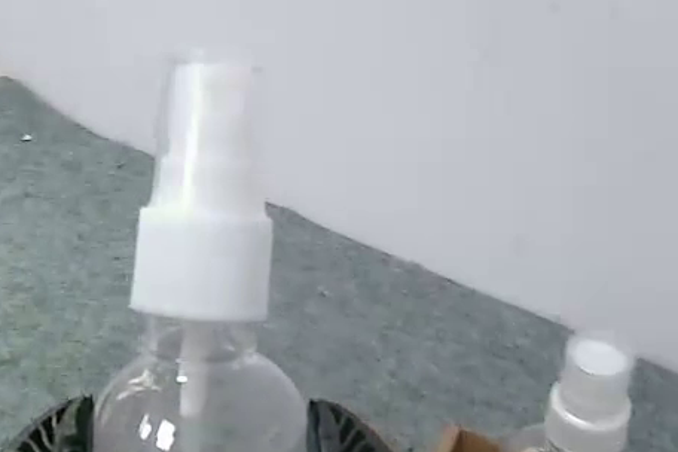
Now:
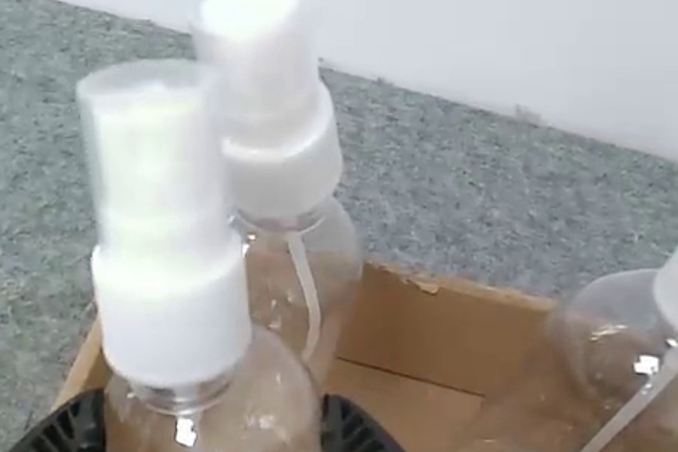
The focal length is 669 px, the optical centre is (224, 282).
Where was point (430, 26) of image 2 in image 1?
[667, 303]
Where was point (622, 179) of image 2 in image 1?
out of view
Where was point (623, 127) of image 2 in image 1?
out of view
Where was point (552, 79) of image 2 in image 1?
out of view
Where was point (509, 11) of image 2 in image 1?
out of view
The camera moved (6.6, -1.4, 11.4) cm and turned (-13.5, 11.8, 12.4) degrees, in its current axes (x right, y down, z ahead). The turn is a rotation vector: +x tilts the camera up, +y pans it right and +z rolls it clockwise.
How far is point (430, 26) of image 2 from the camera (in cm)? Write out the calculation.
In image 1: (667, 303)
Lens distortion: small
Without the rotation = (667, 303) rotated by (13.5, -11.8, -12.4) degrees = (481, 74)
Shift in x = 481 − 430 = 51 px
Pixels from centre = 481 − 224 = 257 px
Depth = (focal length × move right − pixels from centre × move ahead) / shift = (669 × 6.6 − 257 × 11.4) / 51 = (4415.4 − 2929.8) / 51 = 1485.6 / 51 = 29.1 cm
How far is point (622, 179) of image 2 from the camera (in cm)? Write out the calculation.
In image 1: out of view, so can't triangulate
Depth ≈ 27.9 cm
